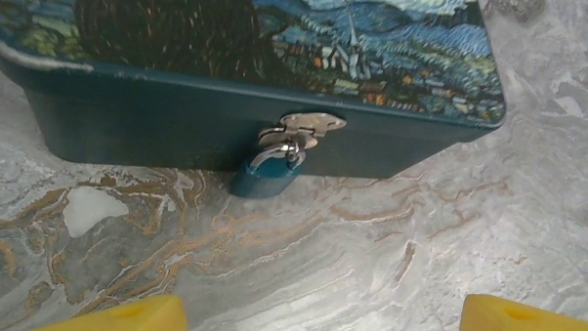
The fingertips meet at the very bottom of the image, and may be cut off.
the padlock at x=264, y=175 sideways distance from gripper: Left 0.023 m.
fingertip centering move for the metal hasp at x=310, y=123: Left 0.004 m, then up 0.032 m.
the metal hasp at x=310, y=123 distance from lens: 0.126 m.
vertical error from the gripper axis to the padlock at x=264, y=175, wrist view: Up 0.004 m.
the padlock at x=264, y=175 depth estimate: 0.154 m.
